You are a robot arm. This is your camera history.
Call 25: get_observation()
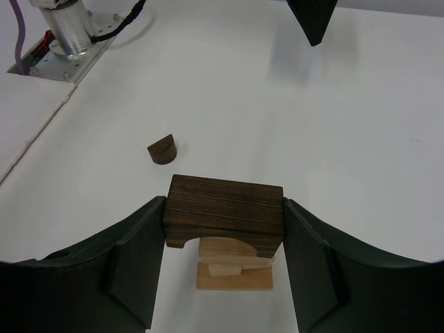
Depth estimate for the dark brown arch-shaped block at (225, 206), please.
About 13.4 cm.

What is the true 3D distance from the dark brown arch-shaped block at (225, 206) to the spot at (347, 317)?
About 7.5 cm.

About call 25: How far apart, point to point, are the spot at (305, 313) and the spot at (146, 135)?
About 32.6 cm.

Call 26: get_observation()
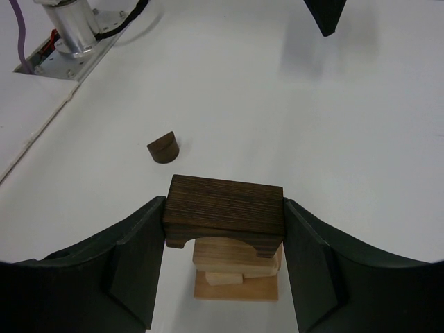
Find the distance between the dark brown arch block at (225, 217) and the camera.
About 13.1 cm.

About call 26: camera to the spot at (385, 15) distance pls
About 48.0 cm.

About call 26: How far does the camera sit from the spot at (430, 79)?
About 38.4 cm.

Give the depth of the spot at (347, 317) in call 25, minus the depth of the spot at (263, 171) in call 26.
-24.9 cm.

